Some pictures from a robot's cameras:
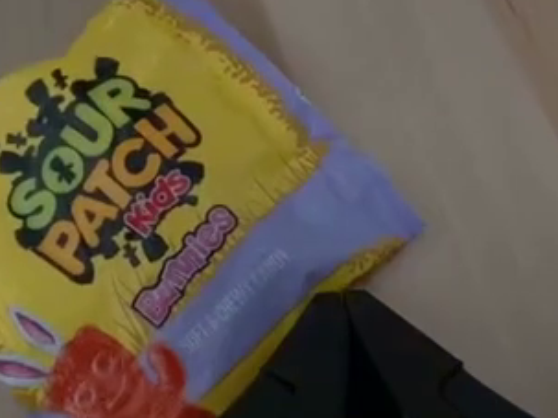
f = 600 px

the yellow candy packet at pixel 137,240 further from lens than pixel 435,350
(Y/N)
Y.
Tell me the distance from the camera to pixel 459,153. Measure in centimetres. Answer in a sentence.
That's 11.7 cm.
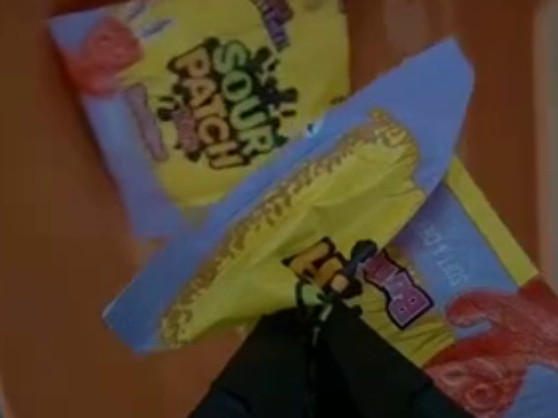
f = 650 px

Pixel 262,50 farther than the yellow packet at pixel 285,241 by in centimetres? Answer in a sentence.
Pixel 262,50 is farther by 9.1 cm.
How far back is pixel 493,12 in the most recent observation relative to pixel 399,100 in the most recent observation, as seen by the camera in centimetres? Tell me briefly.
About 5.9 cm further away.
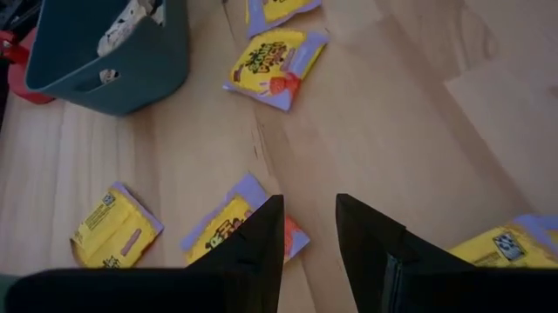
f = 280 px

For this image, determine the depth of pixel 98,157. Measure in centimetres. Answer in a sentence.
It's about 31.2 cm away.
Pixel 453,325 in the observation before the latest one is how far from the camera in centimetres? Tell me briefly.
Around 10.9 cm.
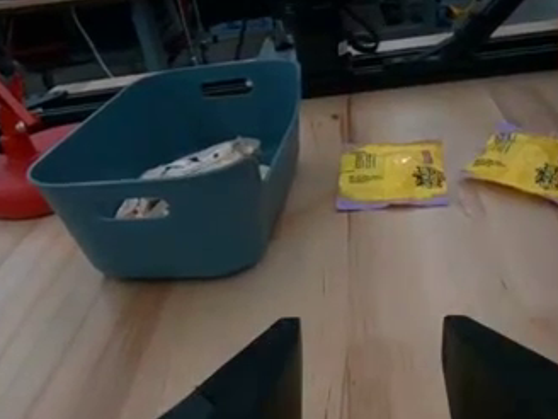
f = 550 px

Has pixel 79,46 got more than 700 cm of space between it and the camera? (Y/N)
N.
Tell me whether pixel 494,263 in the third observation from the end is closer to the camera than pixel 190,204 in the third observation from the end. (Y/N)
Y.
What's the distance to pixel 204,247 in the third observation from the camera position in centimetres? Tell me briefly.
About 21.2 cm.
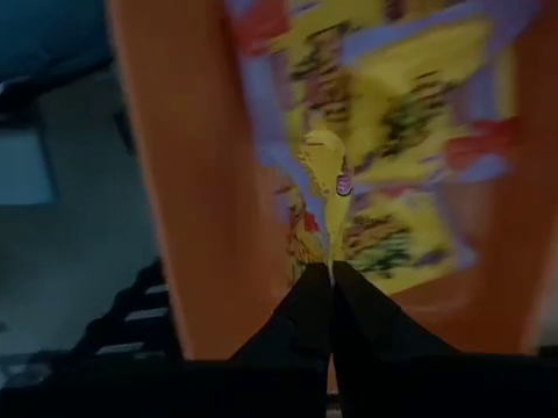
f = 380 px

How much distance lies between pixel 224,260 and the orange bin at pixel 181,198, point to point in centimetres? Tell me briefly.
Close to 4.6 cm.
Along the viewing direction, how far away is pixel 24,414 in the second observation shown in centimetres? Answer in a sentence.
That's 16.3 cm.
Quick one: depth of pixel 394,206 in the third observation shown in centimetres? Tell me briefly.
About 18.4 cm.
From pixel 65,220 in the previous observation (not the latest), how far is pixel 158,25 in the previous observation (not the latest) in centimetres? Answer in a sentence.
It comes to 273.8 cm.
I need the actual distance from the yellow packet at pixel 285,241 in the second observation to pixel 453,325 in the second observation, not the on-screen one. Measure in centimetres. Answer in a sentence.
That's roughly 3.3 cm.
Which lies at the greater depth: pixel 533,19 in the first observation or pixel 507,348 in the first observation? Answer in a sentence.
Pixel 533,19 in the first observation, it's more distant.
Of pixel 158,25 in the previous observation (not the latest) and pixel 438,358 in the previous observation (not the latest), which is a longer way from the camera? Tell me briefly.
Pixel 158,25 in the previous observation (not the latest), I'd say.
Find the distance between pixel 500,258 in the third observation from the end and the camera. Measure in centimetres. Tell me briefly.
Around 14.1 cm.
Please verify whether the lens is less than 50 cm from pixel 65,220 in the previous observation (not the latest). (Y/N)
Y.
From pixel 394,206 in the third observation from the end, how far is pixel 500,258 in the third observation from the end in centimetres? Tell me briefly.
~6.0 cm
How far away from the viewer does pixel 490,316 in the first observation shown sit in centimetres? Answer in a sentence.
That's 10.7 cm.
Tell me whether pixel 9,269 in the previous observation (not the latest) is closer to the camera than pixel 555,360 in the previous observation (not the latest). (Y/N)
N.
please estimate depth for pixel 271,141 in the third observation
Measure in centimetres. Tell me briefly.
Maybe 23.6 cm.
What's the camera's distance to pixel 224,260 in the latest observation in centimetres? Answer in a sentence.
Its depth is about 17.0 cm.
